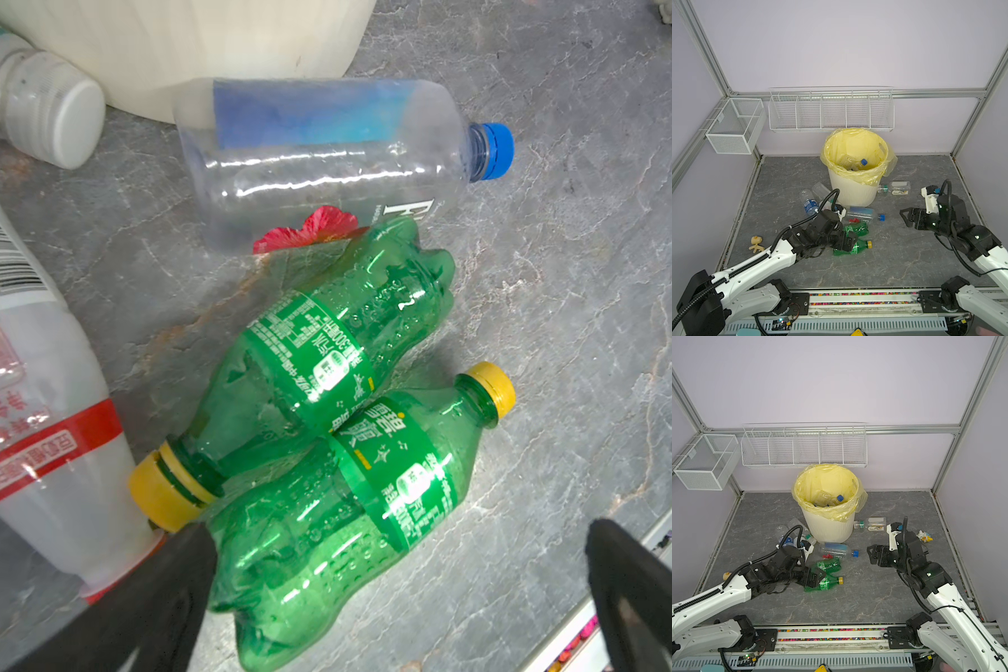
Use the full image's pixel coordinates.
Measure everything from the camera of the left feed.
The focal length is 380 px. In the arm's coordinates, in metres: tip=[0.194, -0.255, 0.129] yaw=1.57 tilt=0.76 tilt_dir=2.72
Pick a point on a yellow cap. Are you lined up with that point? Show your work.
Yellow cap: pixel (166, 491)
Spot straight below the gripper: (333, 502)
Error right in the image ≈ -0.060 m
Error up in the image ≈ 0.006 m
Image right, in the arm's axes = (cos(yaw), sin(yaw)) = (cos(1.57), sin(1.57)) = (0.001, 1.000)
Image up, in the arm's axes = (-sin(yaw), cos(yaw)) = (-1.000, 0.001)
Move = error right × image right + error up × image up = -0.060 × (0.001, 1.000) + 0.006 × (-1.000, 0.001) = (-0.006, -0.060) m
Target = tip + move = (0.194, -0.255) + (-0.006, -0.060) = (0.188, -0.315) m
Distance to move = √((-0.006)² + (-0.060)²) = 0.060 m
Lined up (within 0.02 m)? 0.060 ≥ 0.02, so no
